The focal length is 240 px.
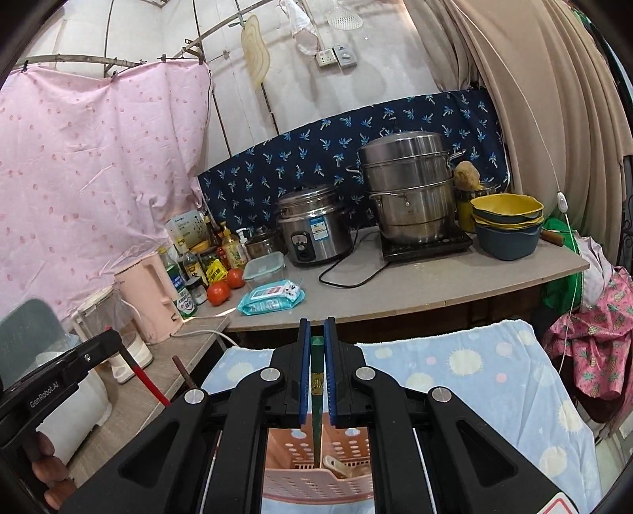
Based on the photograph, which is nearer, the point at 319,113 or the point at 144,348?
the point at 144,348

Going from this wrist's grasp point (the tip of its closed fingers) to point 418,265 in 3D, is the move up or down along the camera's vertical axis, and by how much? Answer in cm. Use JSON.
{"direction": "up", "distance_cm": 3.6}

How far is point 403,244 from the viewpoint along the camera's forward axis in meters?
0.71

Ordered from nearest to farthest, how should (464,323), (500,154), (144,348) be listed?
(144,348) → (464,323) → (500,154)

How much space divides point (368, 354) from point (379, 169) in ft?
1.59

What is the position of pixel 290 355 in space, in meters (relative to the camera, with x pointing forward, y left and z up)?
(0.091, 0.011, -0.035)

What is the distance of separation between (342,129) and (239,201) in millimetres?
599

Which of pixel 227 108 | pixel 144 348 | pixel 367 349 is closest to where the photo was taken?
pixel 367 349

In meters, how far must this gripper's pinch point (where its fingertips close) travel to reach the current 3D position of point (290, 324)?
0.48

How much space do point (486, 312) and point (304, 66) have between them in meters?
1.26

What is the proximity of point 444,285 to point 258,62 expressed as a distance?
1032 millimetres

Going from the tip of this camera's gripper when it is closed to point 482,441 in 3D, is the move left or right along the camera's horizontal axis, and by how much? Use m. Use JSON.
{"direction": "right", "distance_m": 0.043}

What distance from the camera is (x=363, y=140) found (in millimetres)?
895

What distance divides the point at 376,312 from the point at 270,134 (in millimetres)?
985

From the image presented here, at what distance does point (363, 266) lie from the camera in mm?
765

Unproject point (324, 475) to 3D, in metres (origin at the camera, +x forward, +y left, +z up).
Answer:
(0.148, -0.005, -0.174)

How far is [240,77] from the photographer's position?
94.2 centimetres

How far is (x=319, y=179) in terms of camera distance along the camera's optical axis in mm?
1011

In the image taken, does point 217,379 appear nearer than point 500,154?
Yes

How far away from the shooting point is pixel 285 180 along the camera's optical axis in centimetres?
104.0

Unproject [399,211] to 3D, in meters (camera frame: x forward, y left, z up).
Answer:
(0.654, -0.228, 0.152)

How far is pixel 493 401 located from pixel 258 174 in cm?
114.9

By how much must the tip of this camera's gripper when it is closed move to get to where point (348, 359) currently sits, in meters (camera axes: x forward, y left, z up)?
(-0.041, -0.010, 0.001)

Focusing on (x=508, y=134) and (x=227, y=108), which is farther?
(x=227, y=108)

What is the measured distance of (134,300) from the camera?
0.54 meters

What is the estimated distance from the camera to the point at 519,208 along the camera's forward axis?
1.809 ft

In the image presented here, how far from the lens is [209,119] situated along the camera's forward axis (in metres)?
1.06
